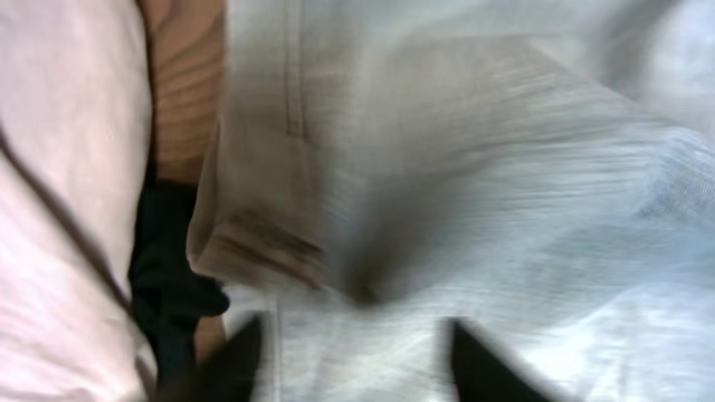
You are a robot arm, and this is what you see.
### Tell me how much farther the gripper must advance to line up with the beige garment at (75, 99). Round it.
10 cm

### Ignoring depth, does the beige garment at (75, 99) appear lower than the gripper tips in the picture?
no

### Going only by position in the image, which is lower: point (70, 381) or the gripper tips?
point (70, 381)

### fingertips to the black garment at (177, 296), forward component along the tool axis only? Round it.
9 cm

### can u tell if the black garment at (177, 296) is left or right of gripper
left

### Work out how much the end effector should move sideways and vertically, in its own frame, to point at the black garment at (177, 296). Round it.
left: 10 cm, down: 7 cm

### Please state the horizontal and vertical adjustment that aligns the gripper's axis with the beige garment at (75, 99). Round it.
left: 13 cm, up: 4 cm

